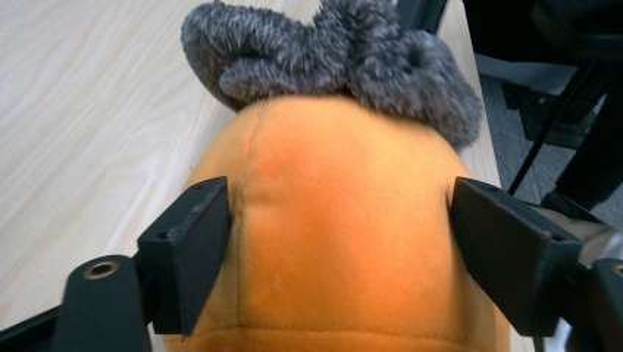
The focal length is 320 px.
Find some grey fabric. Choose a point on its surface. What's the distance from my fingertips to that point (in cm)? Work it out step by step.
Where the fingertips would meet: at (338, 197), depth ≈ 11.4 cm
Grey fabric: at (260, 56), depth ≈ 12.2 cm
Forward = object depth − fingertip depth = 12.2 − 11.4 = 0.8 cm
Right of the fingertips ≈ -2.9 cm
Down from the fingertips ≈ -5.3 cm
Distance = √(forward² + right² + down²) = √(0.8² + (-2.9)² + (-5.3)²) = 6.1 cm
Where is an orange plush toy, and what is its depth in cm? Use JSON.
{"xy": [344, 279], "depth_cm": 7.6}
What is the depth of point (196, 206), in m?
0.076
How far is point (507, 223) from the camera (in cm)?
7.3
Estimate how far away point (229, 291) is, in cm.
8.3
